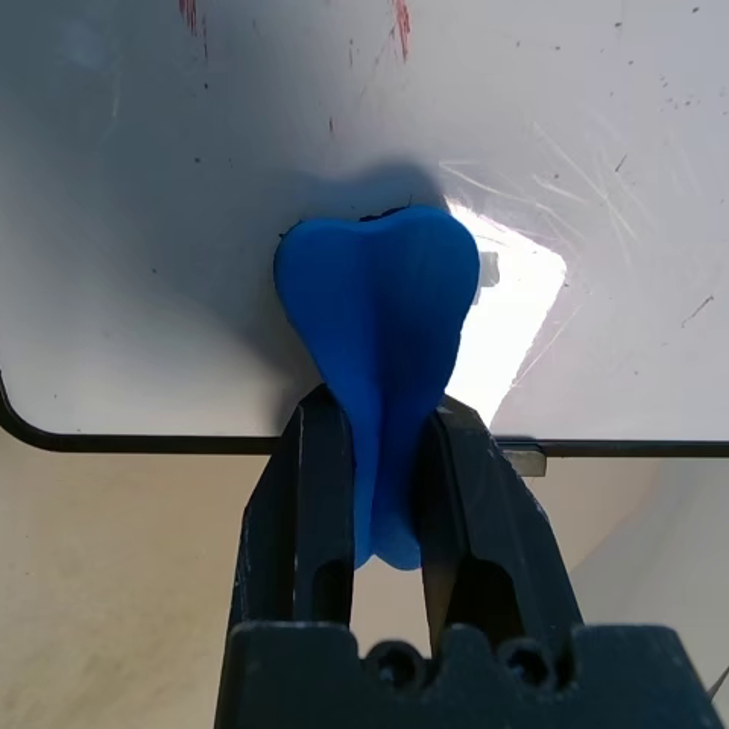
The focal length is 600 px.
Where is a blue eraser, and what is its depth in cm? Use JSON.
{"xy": [380, 296], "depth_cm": 10.2}
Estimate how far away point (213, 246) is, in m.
0.114
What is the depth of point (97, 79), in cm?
9.7
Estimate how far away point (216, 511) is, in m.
0.153
